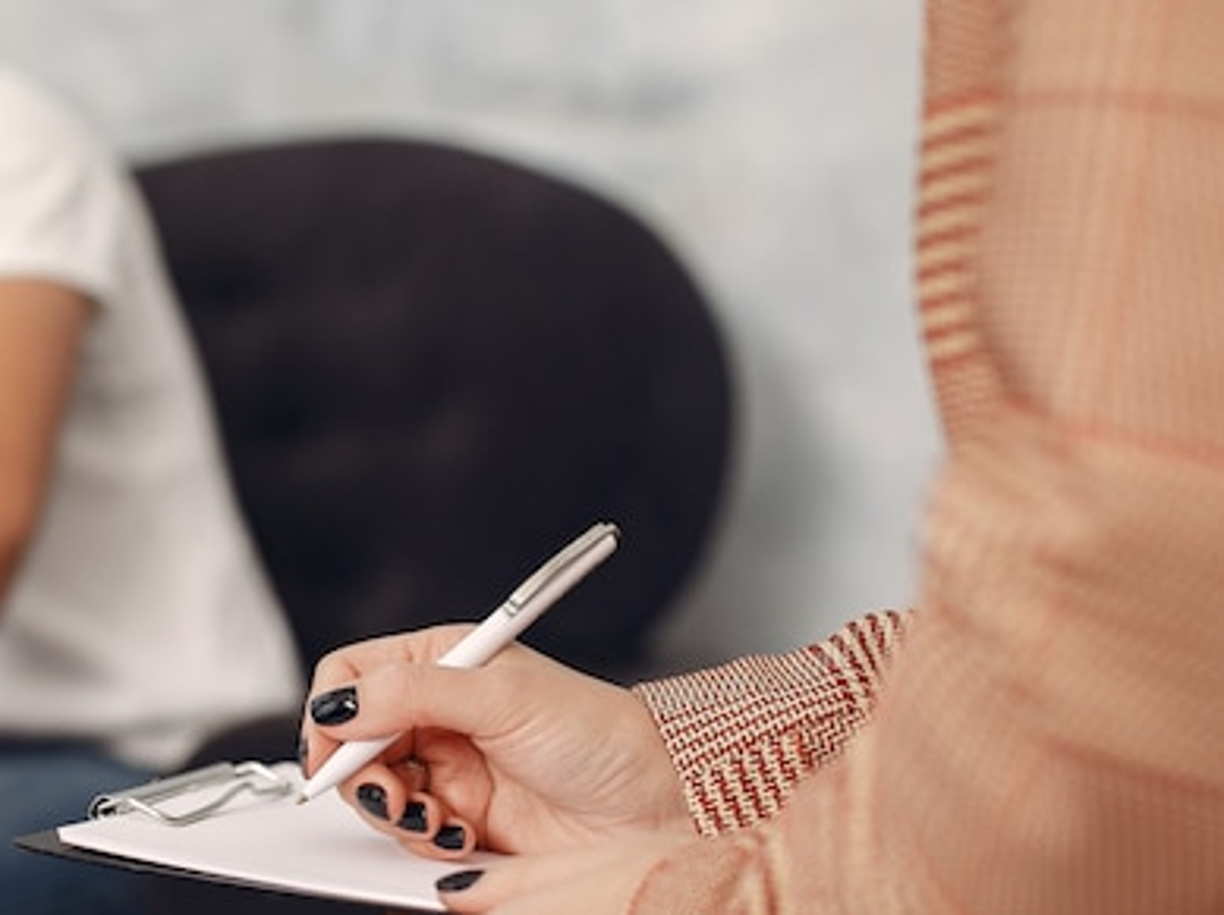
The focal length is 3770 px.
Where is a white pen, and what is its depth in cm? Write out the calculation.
Pixel: (486, 639)
Edges: (297, 803), (615, 526)
Size in pixels = √((615 − 297)² + (803 − 526)²) = 422 px
True size ≈ 13.6 cm
Distance = focal length × true size ÷ size in pixels = 3770 × 13.6 ÷ 422 = 121.5 cm
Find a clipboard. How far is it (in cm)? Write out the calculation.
Pixel: (250, 837)
Edges: (23, 837), (489, 863)
Size in pixels = √((489 − 23)² + (863 − 837)²) = 467 px
True size ≈ 14.8 cm
Distance = focal length × true size ÷ size in pixels = 3770 × 14.8 ÷ 467 = 119.5 cm
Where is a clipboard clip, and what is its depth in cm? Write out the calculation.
Pixel: (193, 784)
Edges: (89, 809), (287, 778)
Size in pixels = √((287 − 89)² + (809 − 778)²) = 200 px
True size ≈ 6.9 cm
Distance = focal length × true size ÷ size in pixels = 3770 × 6.9 ÷ 200 = 130.1 cm
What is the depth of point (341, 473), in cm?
230.7
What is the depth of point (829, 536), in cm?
222.9
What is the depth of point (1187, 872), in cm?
98.6
